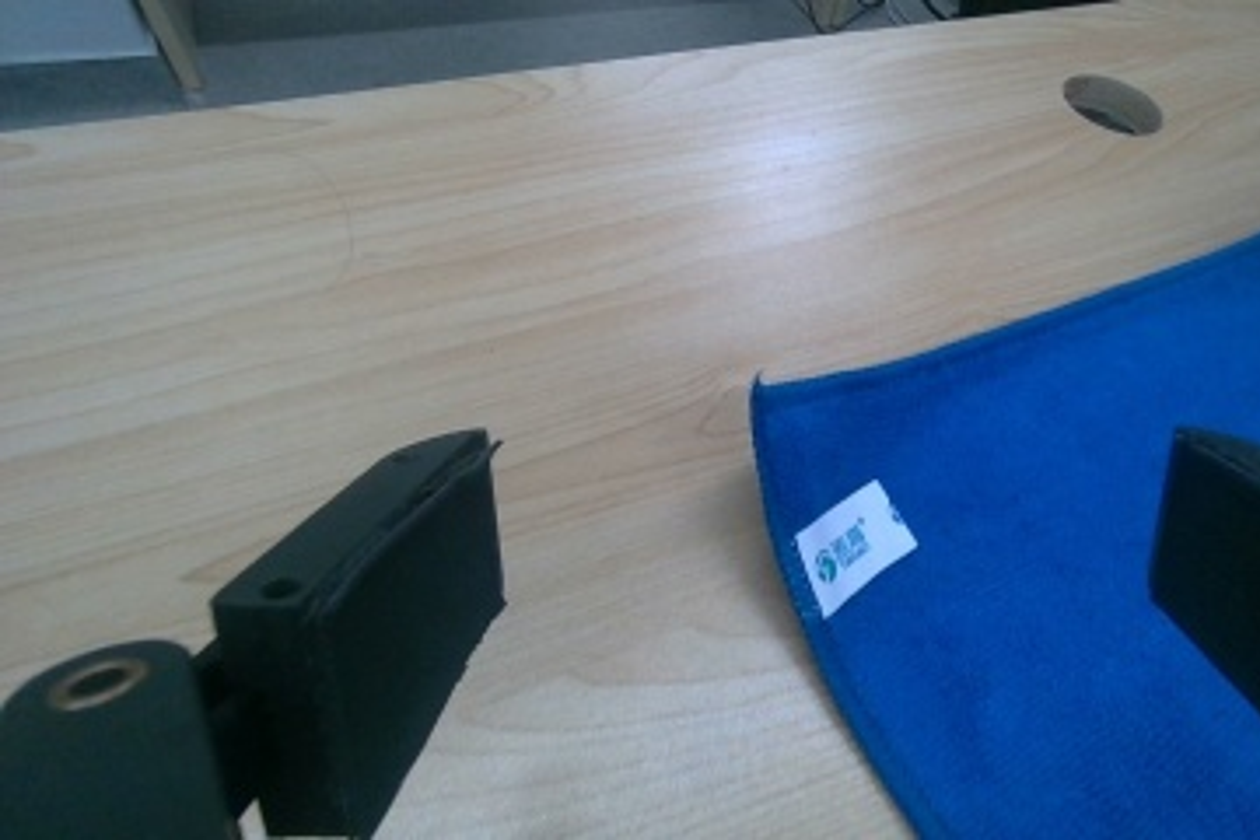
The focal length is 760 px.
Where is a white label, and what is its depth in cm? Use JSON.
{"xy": [859, 547], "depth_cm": 19.2}
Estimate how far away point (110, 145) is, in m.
0.247
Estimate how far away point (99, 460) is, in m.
0.183
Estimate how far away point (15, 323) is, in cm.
20.3
